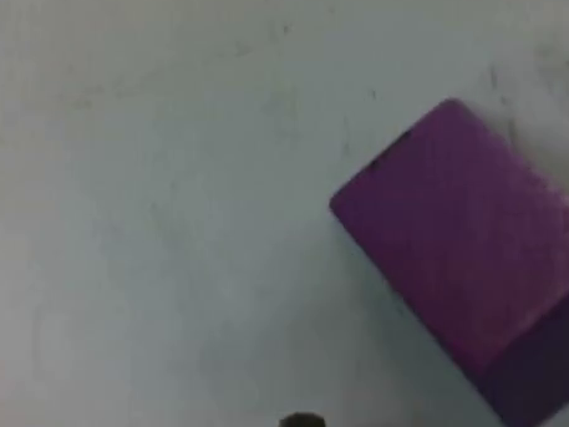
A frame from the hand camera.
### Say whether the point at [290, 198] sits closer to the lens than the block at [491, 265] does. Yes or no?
No.

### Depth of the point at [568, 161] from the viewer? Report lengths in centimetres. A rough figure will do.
14cm.

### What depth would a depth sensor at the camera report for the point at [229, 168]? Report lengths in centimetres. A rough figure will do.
14cm.

